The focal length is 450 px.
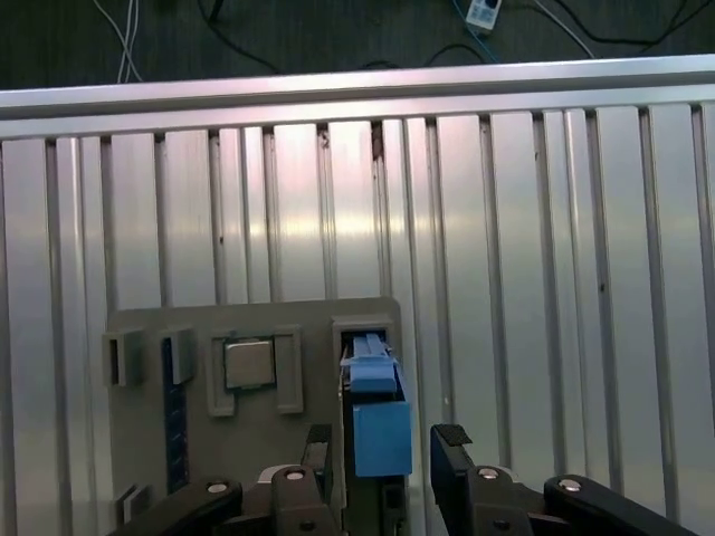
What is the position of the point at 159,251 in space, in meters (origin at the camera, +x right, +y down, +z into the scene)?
(-0.143, -0.016, 0.322)

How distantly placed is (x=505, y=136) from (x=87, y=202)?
1.023ft

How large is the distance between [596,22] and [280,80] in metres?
1.235

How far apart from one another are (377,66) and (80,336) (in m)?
1.064

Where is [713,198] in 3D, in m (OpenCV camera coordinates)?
(0.267, -0.056, 0.326)

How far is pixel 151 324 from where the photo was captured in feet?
1.019

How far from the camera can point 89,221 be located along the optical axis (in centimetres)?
32.3

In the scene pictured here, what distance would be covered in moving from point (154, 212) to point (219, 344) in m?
0.110

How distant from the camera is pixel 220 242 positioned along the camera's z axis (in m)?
0.328

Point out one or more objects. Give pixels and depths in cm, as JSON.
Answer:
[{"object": "small square silver chip", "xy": [248, 362], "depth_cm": 30.2}]

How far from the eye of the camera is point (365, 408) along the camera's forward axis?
16.1 cm

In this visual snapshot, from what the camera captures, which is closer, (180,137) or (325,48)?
(180,137)

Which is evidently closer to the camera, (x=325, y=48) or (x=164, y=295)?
(x=164, y=295)

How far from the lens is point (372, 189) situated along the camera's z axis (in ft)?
1.067

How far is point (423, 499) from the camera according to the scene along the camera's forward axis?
318mm

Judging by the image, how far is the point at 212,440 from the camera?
0.309m

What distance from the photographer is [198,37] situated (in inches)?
45.86
